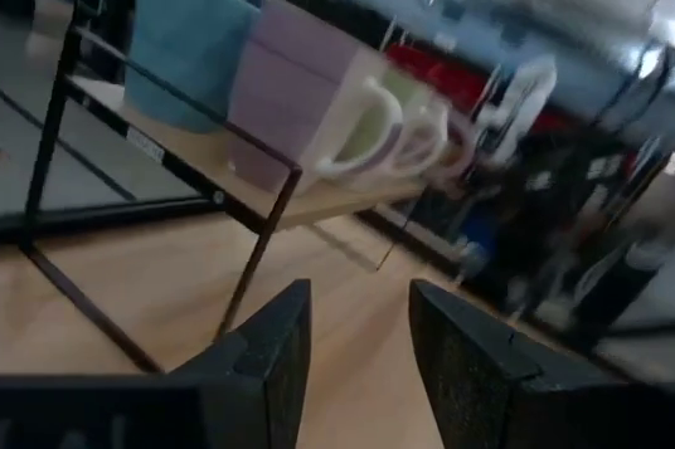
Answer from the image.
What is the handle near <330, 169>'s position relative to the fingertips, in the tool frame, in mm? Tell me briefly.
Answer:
Should be 10 millimetres to the left, 4 millimetres up and 156 millimetres forward.
